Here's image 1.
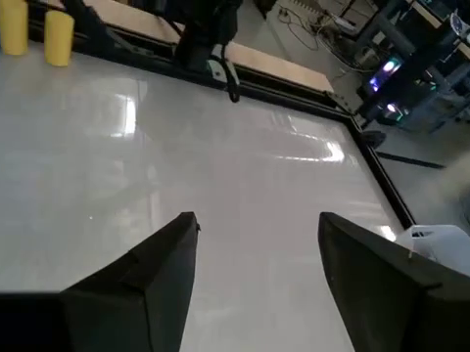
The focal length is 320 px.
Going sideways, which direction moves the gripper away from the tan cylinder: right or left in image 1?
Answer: Right.
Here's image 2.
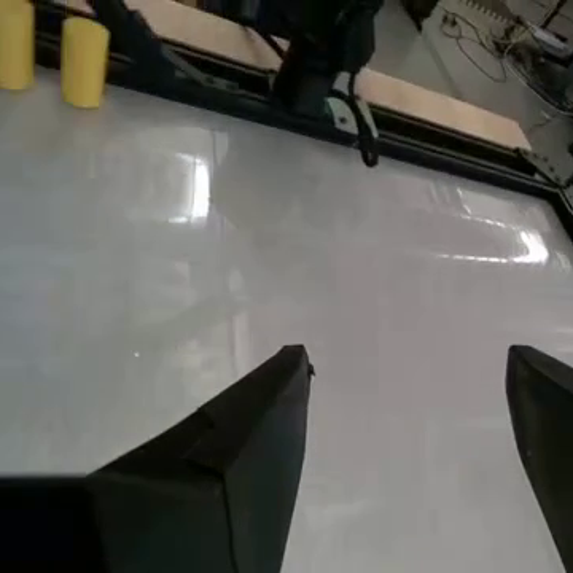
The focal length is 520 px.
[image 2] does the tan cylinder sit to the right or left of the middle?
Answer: Left.
